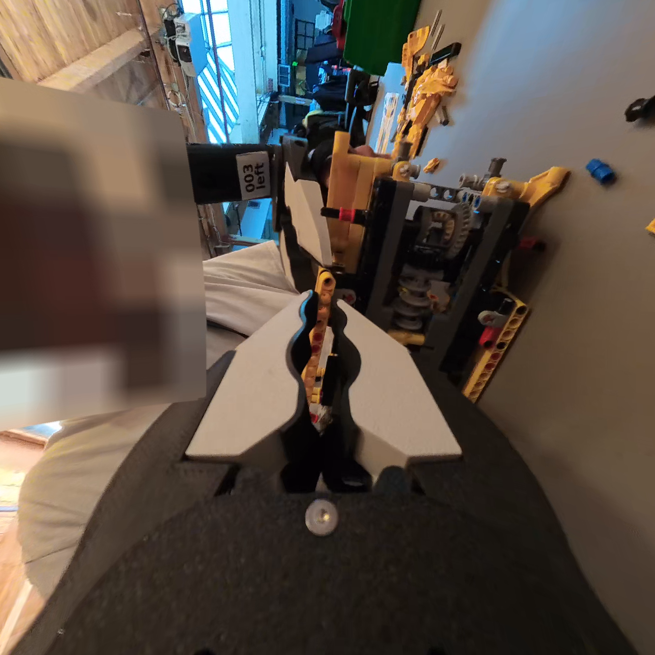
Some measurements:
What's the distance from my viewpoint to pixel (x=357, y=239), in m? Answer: 0.165
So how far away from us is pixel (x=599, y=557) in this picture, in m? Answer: 0.108
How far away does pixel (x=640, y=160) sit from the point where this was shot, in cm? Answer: 10.9
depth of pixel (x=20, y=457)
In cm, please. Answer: 251.8
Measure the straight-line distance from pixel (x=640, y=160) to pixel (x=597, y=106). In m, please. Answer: 0.042
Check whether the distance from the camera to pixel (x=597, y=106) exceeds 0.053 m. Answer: Yes
